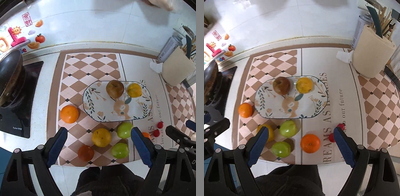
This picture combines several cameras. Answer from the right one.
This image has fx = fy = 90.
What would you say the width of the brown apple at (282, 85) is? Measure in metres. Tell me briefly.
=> The estimated width of the brown apple at (282, 85) is 0.064 metres.
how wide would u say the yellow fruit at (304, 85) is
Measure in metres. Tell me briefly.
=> To fit around the yellow fruit at (304, 85), the fingers should spread 0.057 metres.
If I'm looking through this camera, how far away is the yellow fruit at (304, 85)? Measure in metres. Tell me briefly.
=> The distance between the lens and the yellow fruit at (304, 85) is 0.301 metres.
